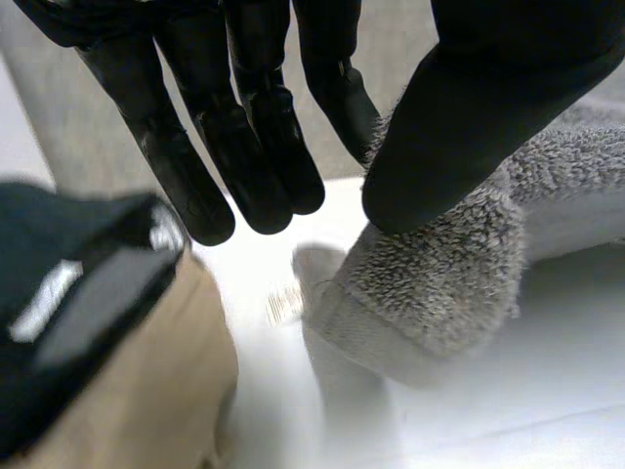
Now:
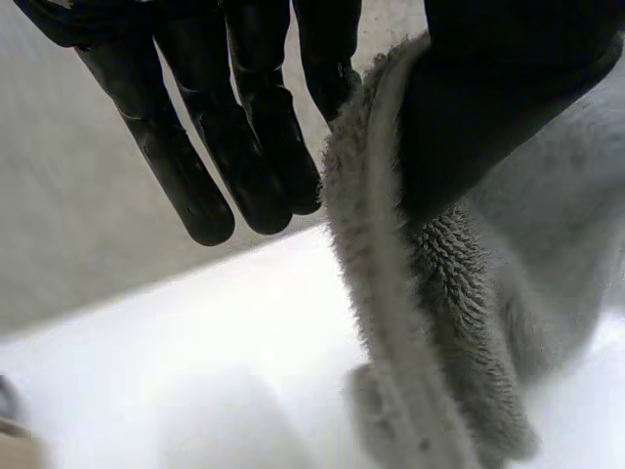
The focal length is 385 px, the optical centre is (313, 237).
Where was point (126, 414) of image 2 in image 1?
[281, 280]
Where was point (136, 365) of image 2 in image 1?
[285, 245]
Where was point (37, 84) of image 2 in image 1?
out of view
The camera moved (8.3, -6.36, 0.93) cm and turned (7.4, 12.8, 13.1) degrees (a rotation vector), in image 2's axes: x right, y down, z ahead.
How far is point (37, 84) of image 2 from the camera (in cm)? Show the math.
Same point in image 1: out of view, so can't triangulate
Depth by eye ≈ 54.0 cm
